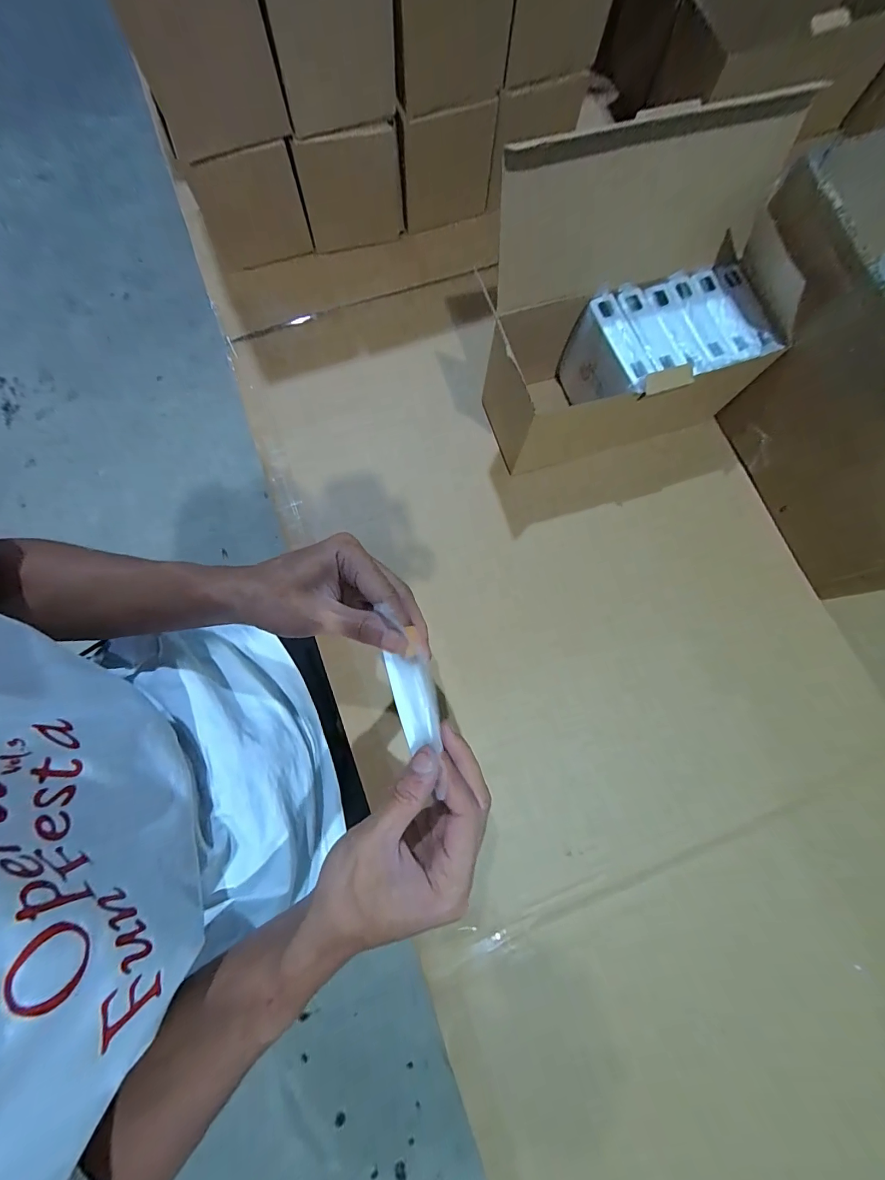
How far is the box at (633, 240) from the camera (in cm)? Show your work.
Edges: (821, 84), (509, 472)
Physical size ≈ 39.8 cm
Size in the image = √((821 − 509)² + (472 − 84)²) = 498 px
Focal length ≈ 400 px
Distance from the camera = focal length × physical size / size in the image = 400 × 39.8 / 498 = 32.0 cm
